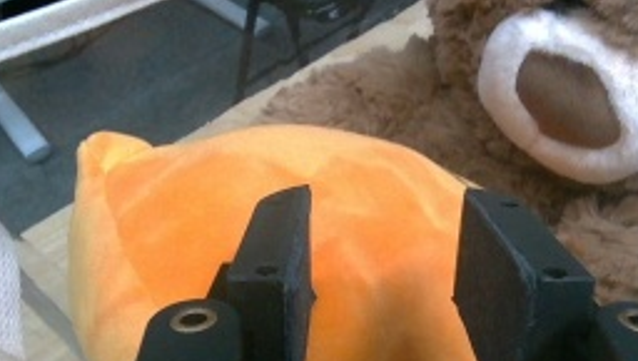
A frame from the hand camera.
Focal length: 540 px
checking depth order, the orange plush toy at <357, 292> or the brown teddy bear at <606, 78> nearer the camera?
(A) the brown teddy bear (B) the orange plush toy
Answer: B
checking depth order, pixel <472, 140> or pixel <529, 105> nearer the camera?
(A) pixel <472, 140> (B) pixel <529, 105>
Answer: B
checking depth order, pixel <631, 93> or pixel <621, 197> nearer the camera?
(A) pixel <631, 93> (B) pixel <621, 197>
Answer: A
checking depth order, pixel <477, 95> or pixel <559, 125> nearer the camera?
(A) pixel <477, 95> (B) pixel <559, 125>
Answer: B
how far apart the orange plush toy at <357, 292> and the brown teddy bear at <606, 78>
(A) 9.3cm (B) 1.3cm (C) 4.8cm (D) 2.5cm
Answer: A
Give me the range from the camera to pixel <467, 118>.
(A) 14.5cm (B) 40.0cm (C) 20.3cm (D) 28.5cm
Answer: C
